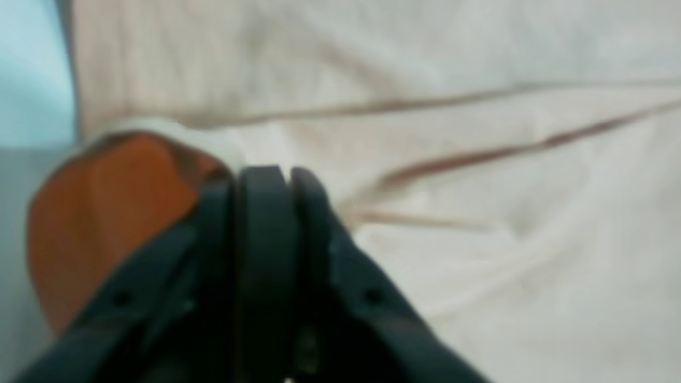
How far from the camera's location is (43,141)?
0.159m

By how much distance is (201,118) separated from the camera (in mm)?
185

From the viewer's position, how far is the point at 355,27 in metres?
0.221

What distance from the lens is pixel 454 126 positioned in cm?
22.7

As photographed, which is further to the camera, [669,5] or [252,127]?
[669,5]

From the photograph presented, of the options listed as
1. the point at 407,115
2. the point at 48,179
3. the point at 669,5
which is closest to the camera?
the point at 48,179

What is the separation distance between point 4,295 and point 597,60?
0.256 meters

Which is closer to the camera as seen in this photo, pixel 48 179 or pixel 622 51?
pixel 48 179

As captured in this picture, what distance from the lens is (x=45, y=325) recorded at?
15.0 centimetres

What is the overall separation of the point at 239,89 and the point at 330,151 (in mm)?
37

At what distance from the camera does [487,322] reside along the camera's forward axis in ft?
0.724

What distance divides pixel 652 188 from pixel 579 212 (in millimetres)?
51

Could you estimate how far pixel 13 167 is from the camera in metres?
0.154

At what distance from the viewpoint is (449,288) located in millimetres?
211

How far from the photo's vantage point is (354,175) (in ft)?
0.663

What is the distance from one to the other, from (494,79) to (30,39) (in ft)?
0.560

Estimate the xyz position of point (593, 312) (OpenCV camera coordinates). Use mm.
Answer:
(101, 50, 249)

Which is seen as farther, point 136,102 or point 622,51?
point 622,51

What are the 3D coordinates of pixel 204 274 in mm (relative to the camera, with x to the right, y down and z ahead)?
(-22, 13, 90)

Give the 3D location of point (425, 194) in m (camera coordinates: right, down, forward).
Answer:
(0.029, 0.001, 0.213)

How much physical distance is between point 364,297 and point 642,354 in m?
0.217

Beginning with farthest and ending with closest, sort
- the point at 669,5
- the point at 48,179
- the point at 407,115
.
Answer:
the point at 669,5
the point at 407,115
the point at 48,179

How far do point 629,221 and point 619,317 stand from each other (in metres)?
0.042
